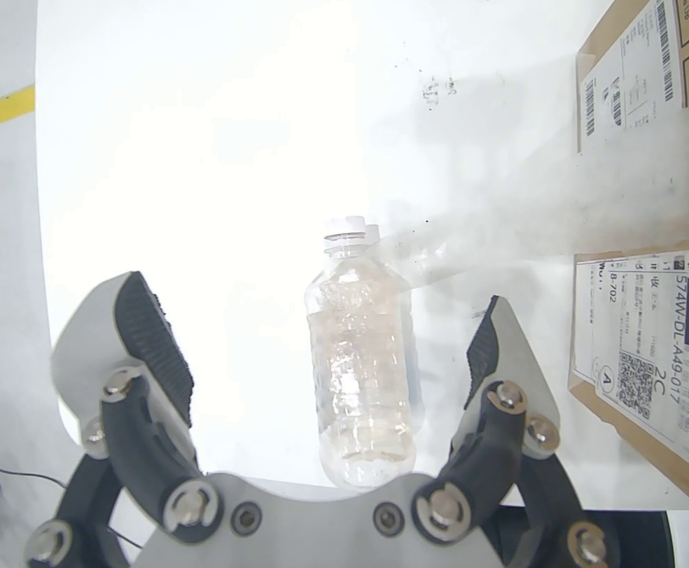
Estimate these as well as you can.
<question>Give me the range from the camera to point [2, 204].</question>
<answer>~109.1 cm.</answer>
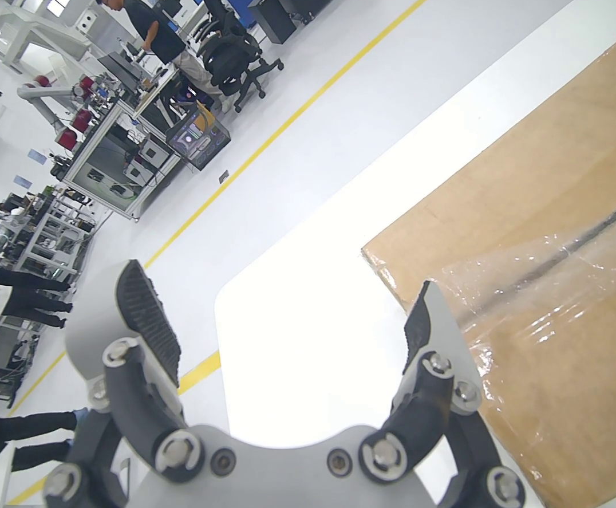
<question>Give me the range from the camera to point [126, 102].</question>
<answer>~261.5 cm.</answer>
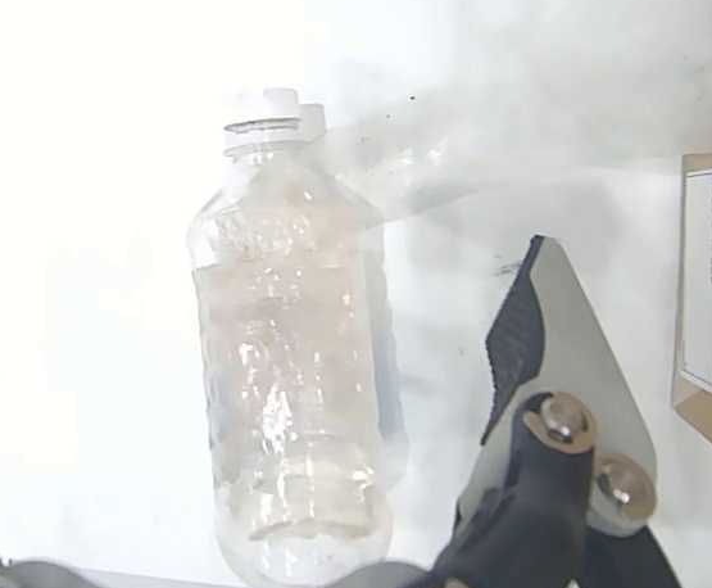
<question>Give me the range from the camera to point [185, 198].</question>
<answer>~26.3 cm.</answer>
